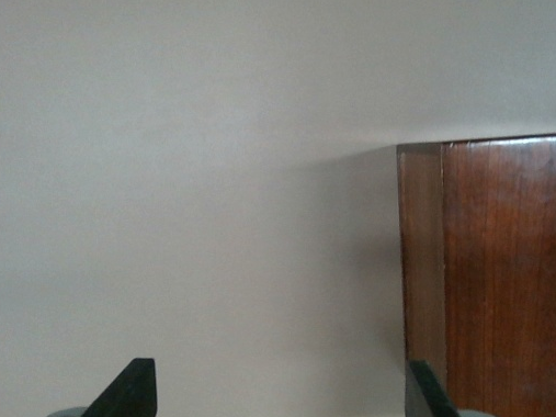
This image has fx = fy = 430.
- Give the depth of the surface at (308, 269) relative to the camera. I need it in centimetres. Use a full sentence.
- Along the camera's viewing axis, the surface at (308, 269) is 61.3 cm out.
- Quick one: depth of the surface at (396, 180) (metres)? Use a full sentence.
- Measured from the camera, the surface at (396, 180) is 0.583 m away.
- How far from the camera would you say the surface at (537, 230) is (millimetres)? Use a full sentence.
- Along the camera's viewing axis, the surface at (537, 230) is 370 mm out.
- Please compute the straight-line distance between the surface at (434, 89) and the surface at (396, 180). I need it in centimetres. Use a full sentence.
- The segment joining the surface at (434, 89) and the surface at (396, 180) has a length of 13.2 cm.
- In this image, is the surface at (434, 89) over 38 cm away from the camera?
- Yes
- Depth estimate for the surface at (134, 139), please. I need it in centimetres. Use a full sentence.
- The camera is separated from the surface at (134, 139) by 61.3 cm.
